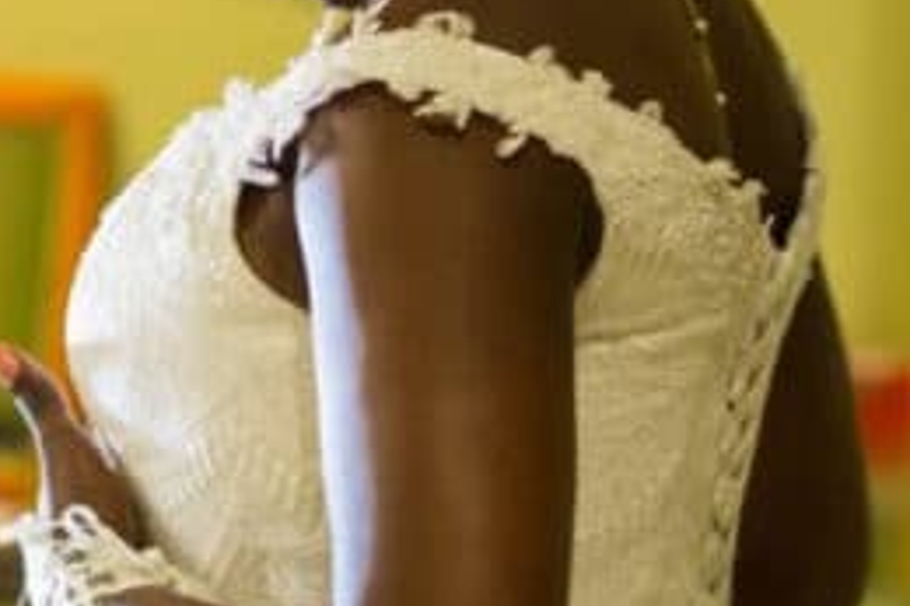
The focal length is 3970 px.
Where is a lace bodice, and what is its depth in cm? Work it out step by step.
Position in the image: (638, 352)
Edge pixels: (85, 267), (757, 422)
Apparent span = sqrt((757 - 85)^2 + (422 - 267)^2) = 690 px
Physical span ≈ 29.5 cm
Depth = focal length * physical span / apparent span = 3970 * 29.5 / 690 = 169.7 cm
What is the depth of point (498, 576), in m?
1.555
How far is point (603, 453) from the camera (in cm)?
168.2
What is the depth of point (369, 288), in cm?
157.2
